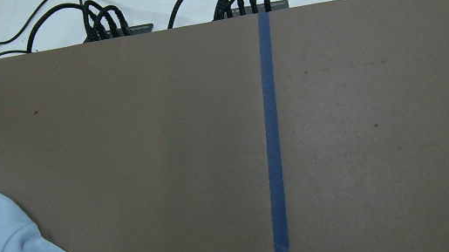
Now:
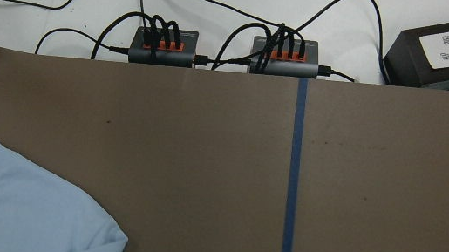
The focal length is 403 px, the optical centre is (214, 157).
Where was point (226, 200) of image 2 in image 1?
[185, 169]
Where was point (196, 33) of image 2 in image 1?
[150, 25]
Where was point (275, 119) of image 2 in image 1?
[236, 62]
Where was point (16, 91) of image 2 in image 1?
out of view
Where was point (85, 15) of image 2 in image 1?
[36, 40]
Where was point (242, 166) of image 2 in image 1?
[202, 124]
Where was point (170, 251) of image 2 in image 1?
[115, 248]
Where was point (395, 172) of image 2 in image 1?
[408, 84]
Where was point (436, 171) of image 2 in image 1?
out of view
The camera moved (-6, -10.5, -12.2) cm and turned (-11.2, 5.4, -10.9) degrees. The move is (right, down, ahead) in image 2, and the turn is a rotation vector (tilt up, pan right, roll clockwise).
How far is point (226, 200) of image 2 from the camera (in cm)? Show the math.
Match in image 1: (185, 169)
Lens distortion: small
With the camera's turn undone = (185, 169) rotated by (11.2, -5.4, 10.9) degrees = (152, 80)
Disparity in y = 80 − 200 = -120 px
Pixels from centre = 80 − 157 = -77 px
Depth = (focal length × move down − pixels from centre × move ahead) / disparity = (403 × (-10.5) − (-77) × (-12.2)) / (-120) = (-4231.5 − 939.4) / (-120) = -5170.9 / (-120) = 43.1 cm
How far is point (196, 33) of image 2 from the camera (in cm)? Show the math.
Match in image 1: (150, 25)
Lens distortion: small
With the camera's turn undone = (150, 25) rotated by (11.2, -5.4, 10.9) degrees = (140, -88)
Disparity in y = -88 − 33 = -121 px
Pixels from centre = -88 − 157 = -245 px
Depth = (focal length × move down − pixels from centre × move ahead) / disparity = (403 × (-10.5) − (-245) × (-12.2)) / (-121) = (-4231.5 − 2989) / (-121) = -7220.5 / (-121) = 59.7 cm
